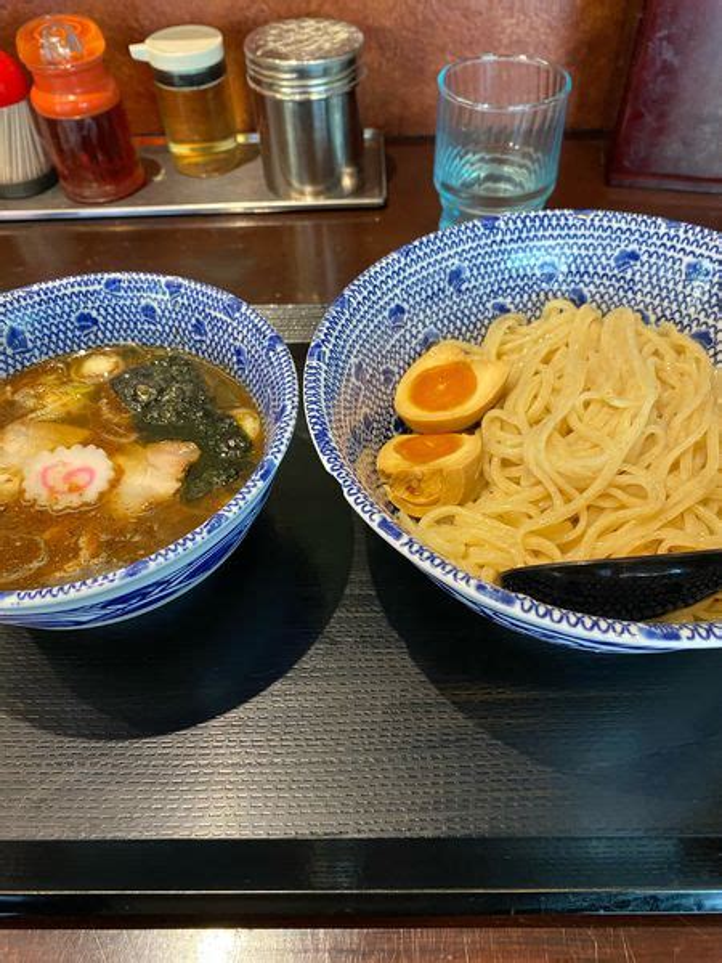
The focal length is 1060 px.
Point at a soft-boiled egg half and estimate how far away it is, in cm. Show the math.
Pixel: (450, 389)
Edge pixels: (397, 411), (504, 363)
Apparent size = sqrt((504 - 397)**2 + (411 - 363)**2) = 117 px
True size ~ 5.2 cm
Distance from the camera = focal length * true size / apparent size = 1060 * 5.2 / 117 = 47.1 cm
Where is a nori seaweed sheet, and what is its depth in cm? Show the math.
Pixel: (185, 419)
Edge pixels: (137, 366), (236, 477)
Apparent size = sqrt((236 - 137)**2 + (477 - 366)**2) = 149 px
True size ~ 6.5 cm
Distance from the camera = focal length * true size / apparent size = 1060 * 6.5 / 149 = 46.2 cm
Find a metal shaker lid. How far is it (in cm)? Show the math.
Pixel: (304, 58)
Edge pixels: (246, 61), (360, 53)
Apparent size = sqrt((360 - 246)**2 + (61 - 53)**2) = 114 px
True size ~ 6.3 cm
Distance from the camera = focal length * true size / apparent size = 1060 * 6.3 / 114 = 58.6 cm
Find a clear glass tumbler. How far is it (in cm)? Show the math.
Pixel: (498, 135)
Edge pixels: (472, 217), (522, 56)
Apparent size = sqrt((522 - 472)**2 + (217 - 56)**2) = 169 px
True size ~ 9.6 cm
Distance from the camera = focal length * true size / apparent size = 1060 * 9.6 / 169 = 60.2 cm
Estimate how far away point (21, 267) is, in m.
0.617
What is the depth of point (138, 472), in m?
0.444
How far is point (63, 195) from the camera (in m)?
0.655
